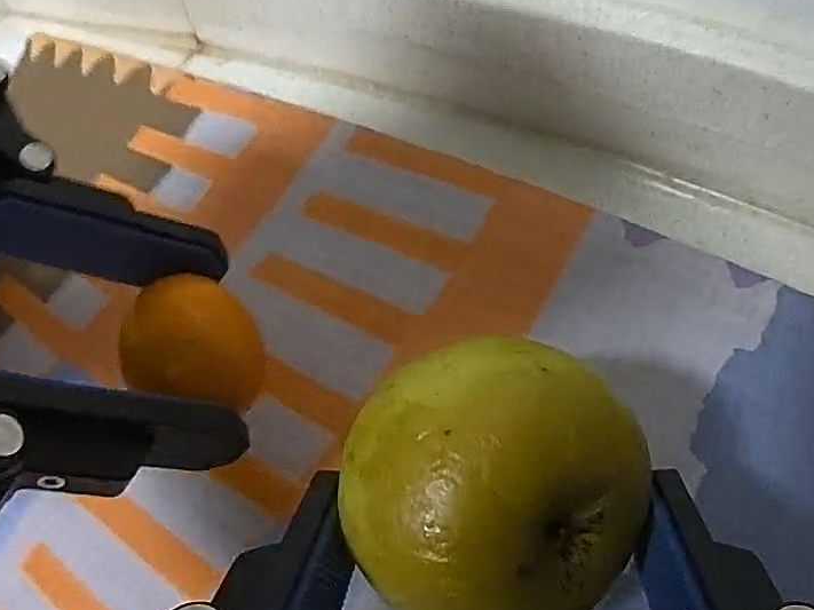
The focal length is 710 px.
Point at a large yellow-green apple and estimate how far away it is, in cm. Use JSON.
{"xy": [494, 477], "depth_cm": 9.4}
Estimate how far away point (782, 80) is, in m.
0.15
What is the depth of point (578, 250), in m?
0.17
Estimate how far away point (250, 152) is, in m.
0.21
